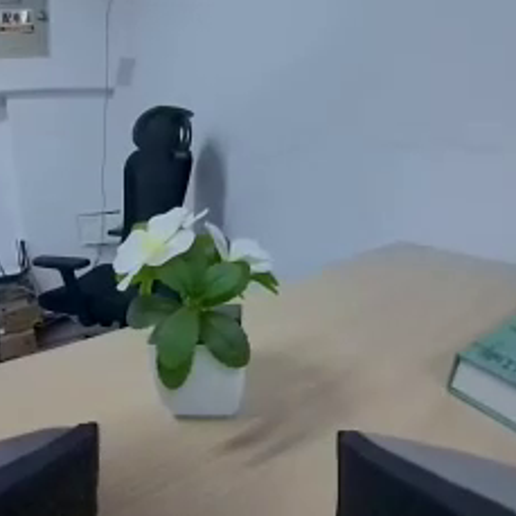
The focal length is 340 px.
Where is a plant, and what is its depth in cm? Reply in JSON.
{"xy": [185, 273], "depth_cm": 21.4}
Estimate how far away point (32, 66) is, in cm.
160.0
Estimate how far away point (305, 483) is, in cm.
17.5
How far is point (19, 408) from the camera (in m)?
0.247
